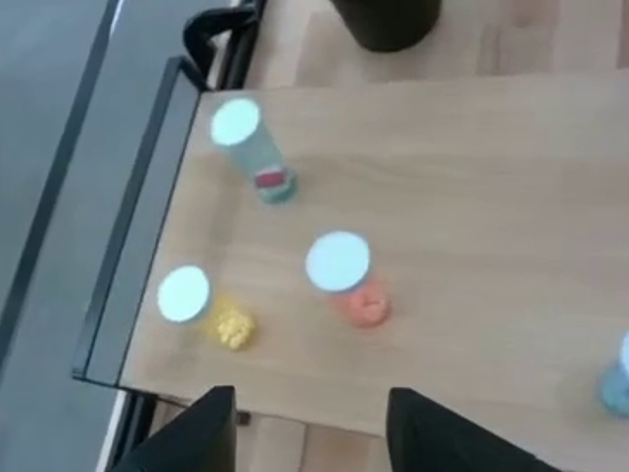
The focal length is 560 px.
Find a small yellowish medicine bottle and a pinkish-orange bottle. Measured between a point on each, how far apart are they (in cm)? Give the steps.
Small yellowish medicine bottle: pixel (197, 306), depth ≈ 24.5 cm
Pinkish-orange bottle: pixel (339, 267), depth ≈ 22.5 cm
Offset in the image plane ≈ 6.1 cm
Depth offset = 24.5 - 22.5 = 2.0 cm
Straight-line distance = sqrt(offset in the image plane^2 + depth offset^2) = sqrt(6.1^2 + 2.0^2) = 6.4 cm
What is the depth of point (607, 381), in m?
0.23
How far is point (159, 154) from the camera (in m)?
0.34
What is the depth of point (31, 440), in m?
1.58
